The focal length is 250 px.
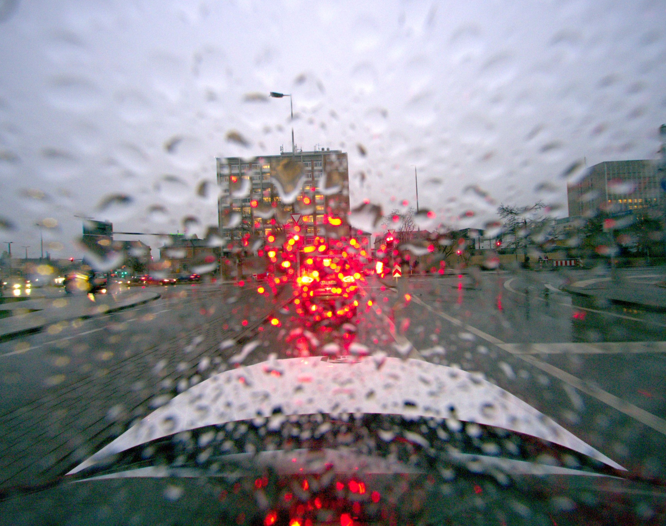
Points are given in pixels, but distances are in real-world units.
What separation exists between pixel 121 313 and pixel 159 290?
54.0m

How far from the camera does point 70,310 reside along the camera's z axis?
10.9 meters

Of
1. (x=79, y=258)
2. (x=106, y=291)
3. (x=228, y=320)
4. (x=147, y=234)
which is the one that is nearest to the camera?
(x=228, y=320)

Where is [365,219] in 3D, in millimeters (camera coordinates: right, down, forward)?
(2057, -3082, 18592)

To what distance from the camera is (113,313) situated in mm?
9505

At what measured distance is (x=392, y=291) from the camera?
15252 mm

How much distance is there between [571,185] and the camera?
8894 millimetres

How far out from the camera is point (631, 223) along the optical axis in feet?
26.8

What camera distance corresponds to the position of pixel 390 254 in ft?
50.5

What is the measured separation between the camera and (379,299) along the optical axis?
50.2 ft

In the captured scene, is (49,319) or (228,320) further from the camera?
(49,319)

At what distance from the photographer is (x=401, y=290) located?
15.1 metres

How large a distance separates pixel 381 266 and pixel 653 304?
34.4ft

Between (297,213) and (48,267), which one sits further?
(48,267)

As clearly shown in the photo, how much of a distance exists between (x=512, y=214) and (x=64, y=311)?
200 ft

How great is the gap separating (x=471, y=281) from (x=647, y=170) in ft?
30.3

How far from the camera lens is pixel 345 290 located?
7.66 meters

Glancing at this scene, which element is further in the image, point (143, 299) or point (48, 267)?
point (48, 267)

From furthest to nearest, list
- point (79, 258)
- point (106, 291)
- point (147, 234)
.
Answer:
point (79, 258), point (147, 234), point (106, 291)

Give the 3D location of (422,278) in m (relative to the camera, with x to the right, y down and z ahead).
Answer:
(5.06, 1.01, 14.83)

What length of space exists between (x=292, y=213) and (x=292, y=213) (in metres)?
0.05

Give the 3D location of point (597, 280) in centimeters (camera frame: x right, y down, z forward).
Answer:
(1376, 97, 1319)

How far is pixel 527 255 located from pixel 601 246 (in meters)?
49.8
